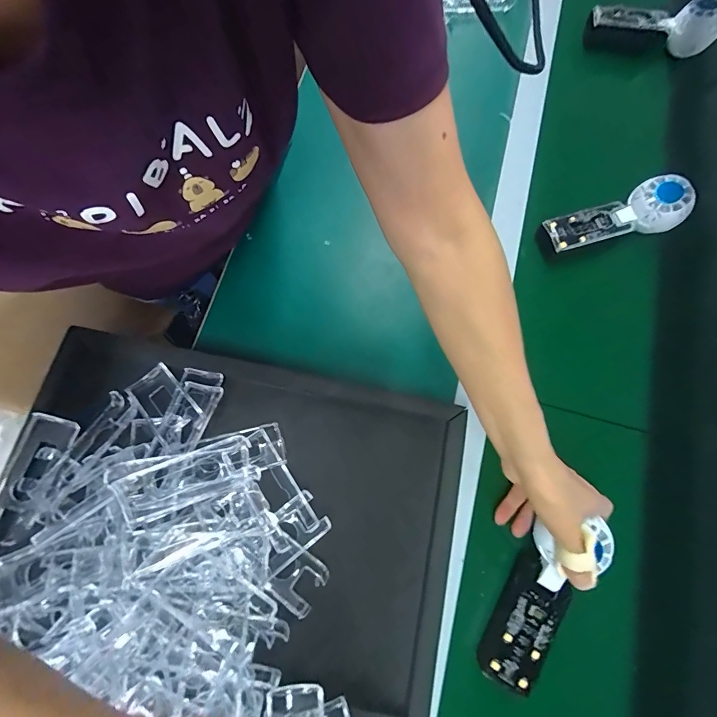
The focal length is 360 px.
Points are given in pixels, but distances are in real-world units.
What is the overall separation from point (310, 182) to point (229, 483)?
344 millimetres

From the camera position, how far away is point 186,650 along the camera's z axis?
0.27m

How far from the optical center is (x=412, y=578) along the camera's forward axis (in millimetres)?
327

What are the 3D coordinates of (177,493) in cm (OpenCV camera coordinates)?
(-16.2, 12.1, 32.0)

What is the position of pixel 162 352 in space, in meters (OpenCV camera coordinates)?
(-0.212, -0.007, 0.386)

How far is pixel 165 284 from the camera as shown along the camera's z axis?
42.0 cm

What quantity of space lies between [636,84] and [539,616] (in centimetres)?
78.9

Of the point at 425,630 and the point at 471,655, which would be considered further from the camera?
the point at 471,655

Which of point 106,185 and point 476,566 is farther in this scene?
point 476,566

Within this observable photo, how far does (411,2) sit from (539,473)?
0.30 meters

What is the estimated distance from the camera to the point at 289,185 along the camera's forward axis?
1.401 feet

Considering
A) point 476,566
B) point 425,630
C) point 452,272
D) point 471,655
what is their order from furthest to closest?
1. point 471,655
2. point 476,566
3. point 425,630
4. point 452,272

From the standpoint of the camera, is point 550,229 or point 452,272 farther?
point 550,229

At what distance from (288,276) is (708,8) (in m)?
0.71

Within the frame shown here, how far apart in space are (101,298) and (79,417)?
0.16m

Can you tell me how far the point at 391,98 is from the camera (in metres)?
0.17

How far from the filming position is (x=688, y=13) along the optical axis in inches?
20.32

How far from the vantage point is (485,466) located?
37.2 cm

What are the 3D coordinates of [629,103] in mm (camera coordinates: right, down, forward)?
(459, -434, 608)

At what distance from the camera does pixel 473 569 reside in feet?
1.18

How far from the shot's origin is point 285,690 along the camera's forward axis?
0.28 m

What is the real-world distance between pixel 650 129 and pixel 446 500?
0.69 metres

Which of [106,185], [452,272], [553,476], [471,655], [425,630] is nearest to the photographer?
[106,185]
